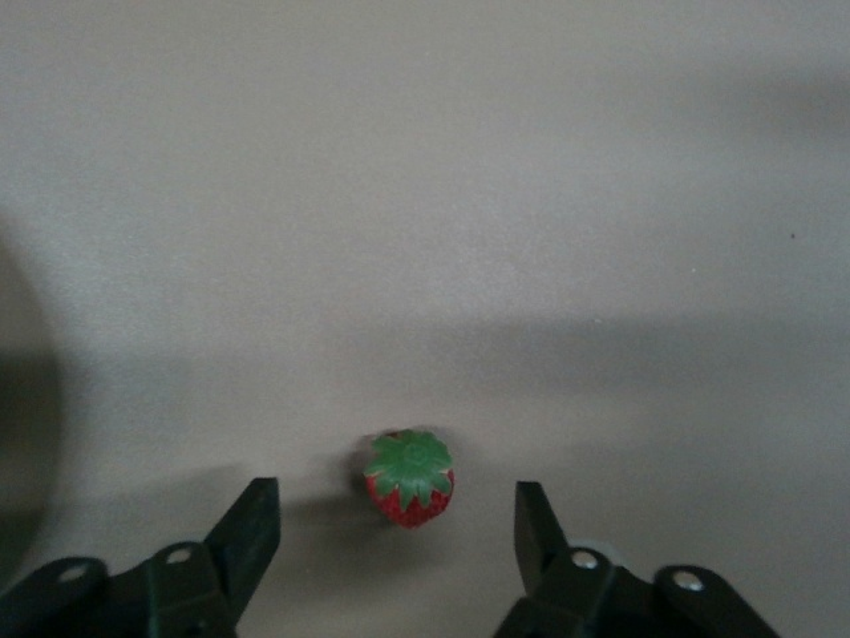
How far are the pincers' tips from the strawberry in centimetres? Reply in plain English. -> Approximately 1.5 cm.
